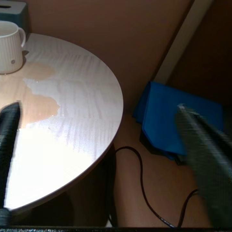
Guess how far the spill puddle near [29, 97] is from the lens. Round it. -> That's 42 cm.
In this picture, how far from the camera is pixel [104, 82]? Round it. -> It's about 50 cm away.
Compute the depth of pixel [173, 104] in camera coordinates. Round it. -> Roughly 74 cm.
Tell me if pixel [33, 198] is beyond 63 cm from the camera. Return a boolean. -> False
